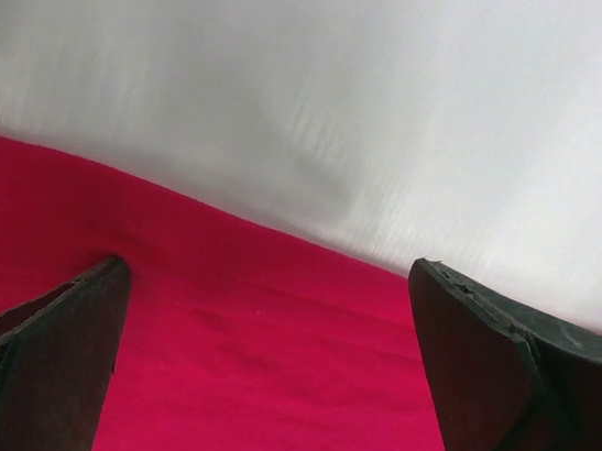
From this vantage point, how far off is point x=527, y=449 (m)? 0.084 meters
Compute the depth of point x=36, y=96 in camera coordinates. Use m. 0.125 meters
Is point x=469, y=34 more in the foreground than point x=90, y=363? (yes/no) no
